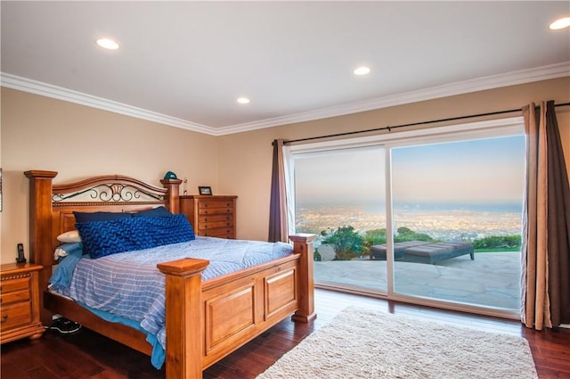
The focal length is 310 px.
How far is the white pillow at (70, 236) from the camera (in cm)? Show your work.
Endpoints: (56, 237), (80, 236)
Physical size ~ 23.4 cm
Apparent size = sqrt((80 - 56)**2 + (237 - 236)**2) = 24 px
Depth = focal length * physical size / apparent size = 310 * 23.4 / 24 = 302.2 cm
